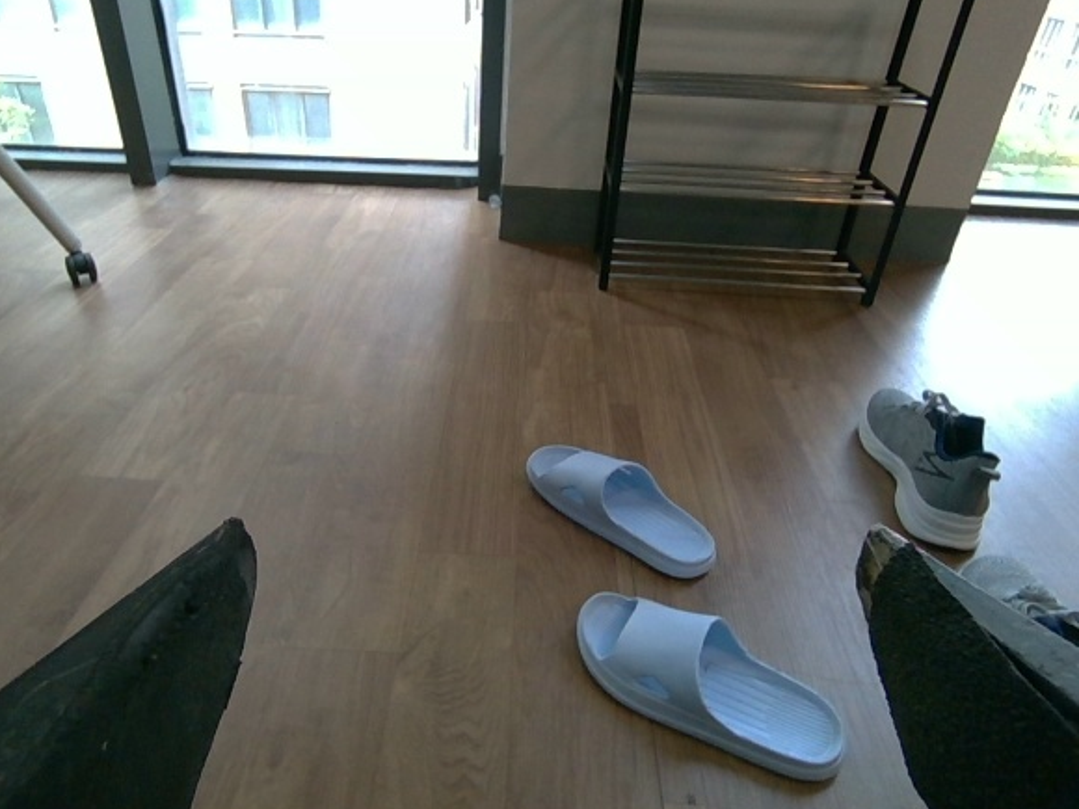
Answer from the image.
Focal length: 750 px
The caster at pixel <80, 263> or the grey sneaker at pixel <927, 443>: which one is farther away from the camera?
caster
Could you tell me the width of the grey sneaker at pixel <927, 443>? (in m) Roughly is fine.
0.13
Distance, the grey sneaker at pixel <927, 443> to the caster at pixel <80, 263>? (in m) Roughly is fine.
1.36
